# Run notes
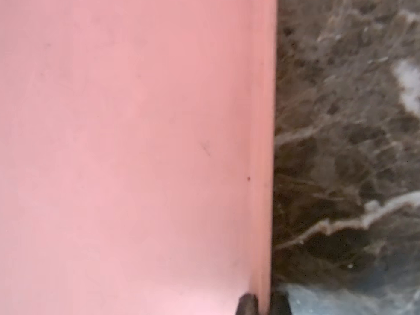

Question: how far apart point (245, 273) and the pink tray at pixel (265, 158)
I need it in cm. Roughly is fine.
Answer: 4 centimetres

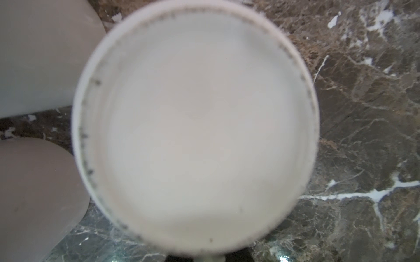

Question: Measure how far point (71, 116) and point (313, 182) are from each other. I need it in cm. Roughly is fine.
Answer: 22 centimetres

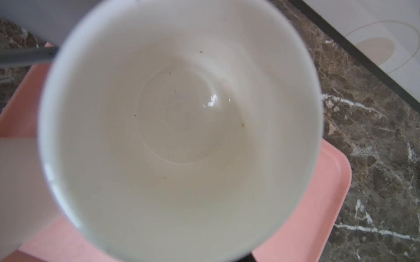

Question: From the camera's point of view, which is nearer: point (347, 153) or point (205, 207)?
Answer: point (205, 207)

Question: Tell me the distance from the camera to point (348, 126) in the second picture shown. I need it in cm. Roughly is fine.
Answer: 14 centimetres

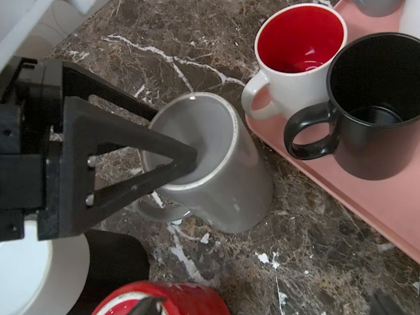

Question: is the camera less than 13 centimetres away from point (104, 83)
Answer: no

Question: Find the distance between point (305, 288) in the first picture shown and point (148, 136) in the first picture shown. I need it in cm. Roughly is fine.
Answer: 8 centimetres

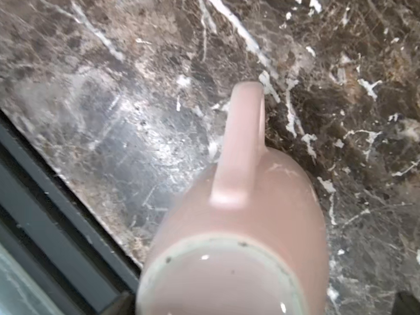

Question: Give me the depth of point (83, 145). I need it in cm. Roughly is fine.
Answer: 21 centimetres

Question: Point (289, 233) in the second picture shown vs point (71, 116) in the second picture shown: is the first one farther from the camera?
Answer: yes

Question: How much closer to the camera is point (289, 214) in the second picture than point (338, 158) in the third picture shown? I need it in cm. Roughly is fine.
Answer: 6 centimetres

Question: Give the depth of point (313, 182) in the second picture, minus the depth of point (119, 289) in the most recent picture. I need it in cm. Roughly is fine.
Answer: -7 centimetres

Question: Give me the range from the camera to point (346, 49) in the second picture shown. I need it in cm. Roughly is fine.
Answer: 13 centimetres

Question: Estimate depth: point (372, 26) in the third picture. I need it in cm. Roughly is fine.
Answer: 22 centimetres

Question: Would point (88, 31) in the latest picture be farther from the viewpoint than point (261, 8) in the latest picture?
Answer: yes

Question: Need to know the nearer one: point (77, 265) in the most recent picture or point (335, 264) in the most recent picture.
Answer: point (335, 264) in the most recent picture

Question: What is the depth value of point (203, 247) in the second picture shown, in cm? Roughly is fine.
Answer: 6 centimetres

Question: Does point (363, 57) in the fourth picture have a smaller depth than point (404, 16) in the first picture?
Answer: no

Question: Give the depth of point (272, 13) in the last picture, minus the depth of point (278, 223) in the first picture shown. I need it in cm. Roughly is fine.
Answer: 6 centimetres

